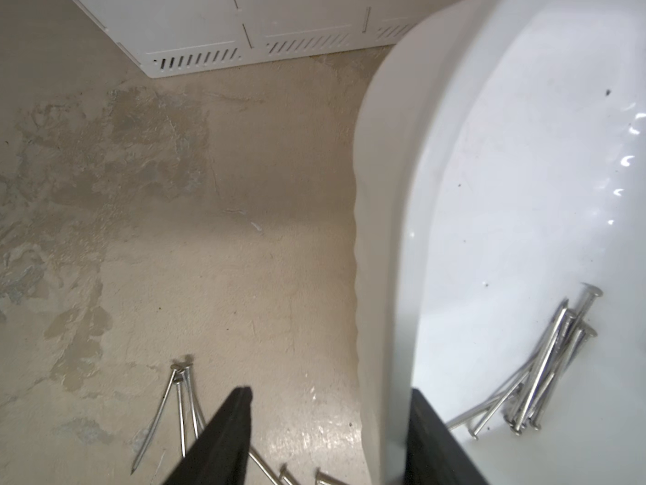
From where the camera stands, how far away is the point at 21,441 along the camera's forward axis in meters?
0.227

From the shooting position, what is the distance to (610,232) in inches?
6.28

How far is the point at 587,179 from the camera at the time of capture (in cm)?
14.9

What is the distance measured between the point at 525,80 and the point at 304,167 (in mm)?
146

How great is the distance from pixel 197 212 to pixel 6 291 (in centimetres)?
14.7

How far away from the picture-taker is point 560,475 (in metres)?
0.174

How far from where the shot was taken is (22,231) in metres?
0.232

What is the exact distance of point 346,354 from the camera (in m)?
0.223

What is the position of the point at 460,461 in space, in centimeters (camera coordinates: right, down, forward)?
(3.0, 4.4, 6.8)

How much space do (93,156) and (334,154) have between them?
0.590 feet

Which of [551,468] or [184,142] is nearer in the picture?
[551,468]

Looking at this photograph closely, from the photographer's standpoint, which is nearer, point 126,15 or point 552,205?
point 552,205

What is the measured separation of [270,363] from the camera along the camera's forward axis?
225 mm

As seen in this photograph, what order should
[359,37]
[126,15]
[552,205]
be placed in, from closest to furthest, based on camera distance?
1. [552,205]
2. [126,15]
3. [359,37]

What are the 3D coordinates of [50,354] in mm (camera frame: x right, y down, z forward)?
(-194, 74, 229)

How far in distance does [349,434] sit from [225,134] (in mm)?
222

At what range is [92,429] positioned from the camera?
0.226 meters

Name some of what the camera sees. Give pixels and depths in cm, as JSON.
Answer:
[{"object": "white divided file holder", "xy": [187, 18], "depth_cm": 18.3}]
